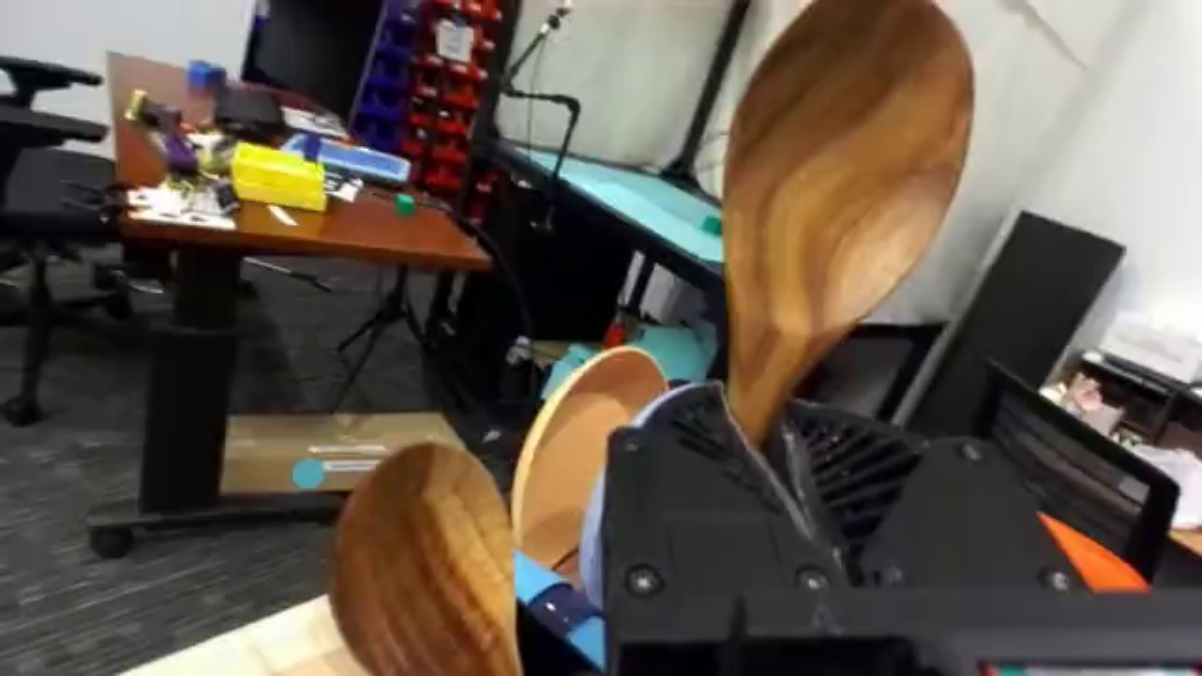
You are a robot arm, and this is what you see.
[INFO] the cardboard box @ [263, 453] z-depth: 1.664 metres
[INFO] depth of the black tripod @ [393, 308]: 2.287 metres
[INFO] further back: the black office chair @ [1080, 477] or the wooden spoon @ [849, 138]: The black office chair
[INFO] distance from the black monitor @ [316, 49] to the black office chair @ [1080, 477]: 2.487 metres
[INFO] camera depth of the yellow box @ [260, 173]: 1.352 metres
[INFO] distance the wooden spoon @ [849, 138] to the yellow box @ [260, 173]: 1.444 metres
